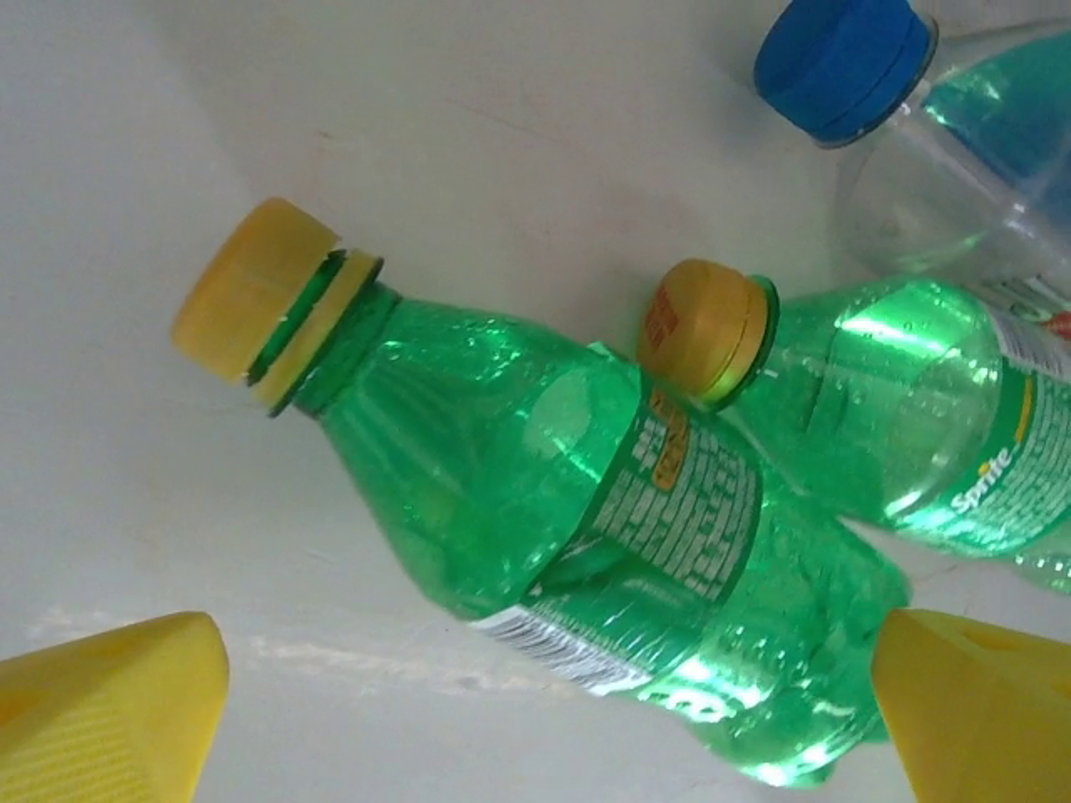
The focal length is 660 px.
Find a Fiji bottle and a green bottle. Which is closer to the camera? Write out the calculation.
Fiji bottle: pixel (949, 129), depth ~ 13.8 cm
Green bottle: pixel (586, 517), depth ~ 9.9 cm
Depths: 9.9 < 13.8
Closer to the camera: green bottle
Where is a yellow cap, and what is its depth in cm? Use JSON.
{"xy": [708, 313], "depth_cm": 13.5}
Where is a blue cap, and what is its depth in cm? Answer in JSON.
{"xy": [839, 62], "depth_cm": 13.1}
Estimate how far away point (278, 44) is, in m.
0.13
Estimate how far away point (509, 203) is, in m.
0.15
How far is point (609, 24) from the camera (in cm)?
15.1
